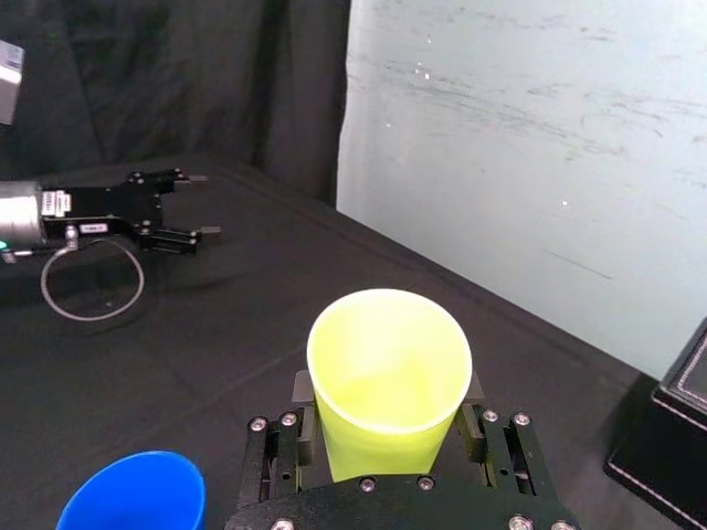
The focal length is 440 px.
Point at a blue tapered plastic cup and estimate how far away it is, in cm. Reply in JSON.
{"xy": [152, 490], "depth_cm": 23.9}
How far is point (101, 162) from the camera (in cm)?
77.2
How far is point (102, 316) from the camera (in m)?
0.438
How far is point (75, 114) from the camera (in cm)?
71.6
